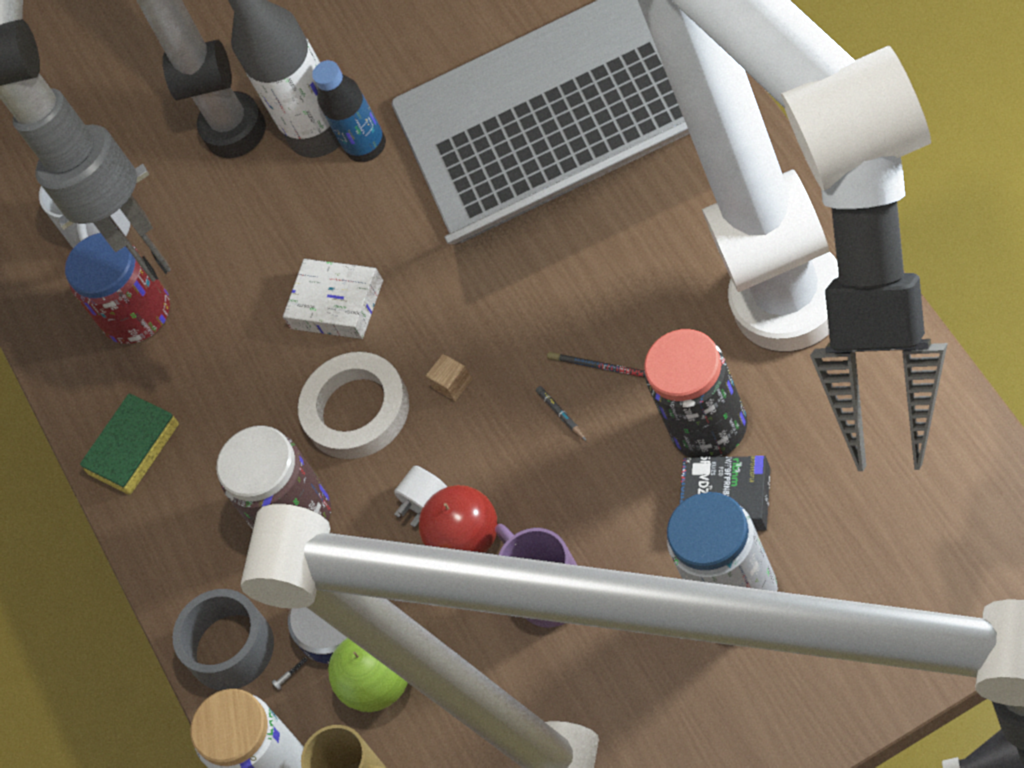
How far into the scene is the sponge at (129, 443), counting from the camera? [cm] No need to be exact. Reply in plain English.
Answer:
Roughly 300 cm from the viewpoint.
Tell me the distance between the camera and the jar at (242, 733). [cm] No need to be exact. Reply in plain English.
Answer:
Looks like 266 cm.
Find the depth of the spot at pixel (474, 128). [cm] No need to be exact. Reply in plain English.
Answer:
Maybe 309 cm.
The bottle at (348, 113) — depth? [cm] No need to be exact. Reply in plain English.
Answer:
Roughly 305 cm.
Is the spot at pixel (1019, 686) nearer to the camera than the spot at pixel (135, 712), or the other way round? Reply in plain English.
Answer:
the spot at pixel (1019, 686)
Given 500 cm, is the spot at pixel (685, 423) nearer the camera than that? (yes/no)
Answer:
yes
